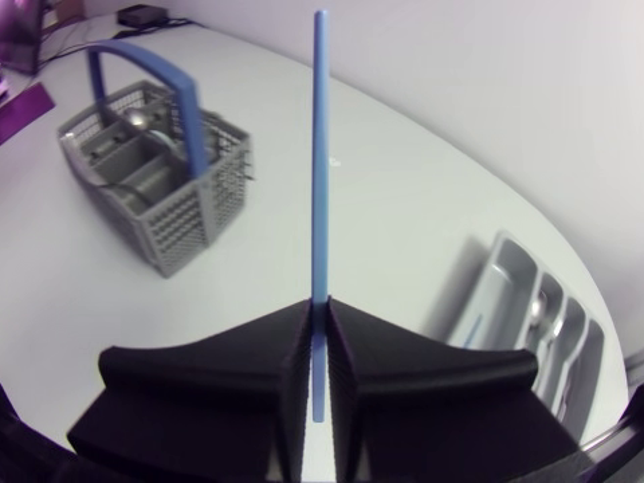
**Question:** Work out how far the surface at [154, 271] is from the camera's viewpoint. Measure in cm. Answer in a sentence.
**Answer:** It's about 31.4 centimetres away.

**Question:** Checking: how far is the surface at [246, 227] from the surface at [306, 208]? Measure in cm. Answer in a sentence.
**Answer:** They're about 8.7 centimetres apart.

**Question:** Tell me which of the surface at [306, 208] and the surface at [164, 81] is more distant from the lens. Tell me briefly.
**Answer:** Probably the surface at [306, 208].

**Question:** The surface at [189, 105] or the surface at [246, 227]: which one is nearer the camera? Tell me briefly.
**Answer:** Going with the surface at [189, 105].

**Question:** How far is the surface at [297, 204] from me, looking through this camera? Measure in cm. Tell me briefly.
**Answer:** 41.2 centimetres or so.

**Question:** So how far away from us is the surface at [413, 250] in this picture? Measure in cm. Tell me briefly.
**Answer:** Maybe 40.9 centimetres.

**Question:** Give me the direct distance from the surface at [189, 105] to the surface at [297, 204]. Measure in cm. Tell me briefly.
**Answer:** Somewhere around 23.1 centimetres.

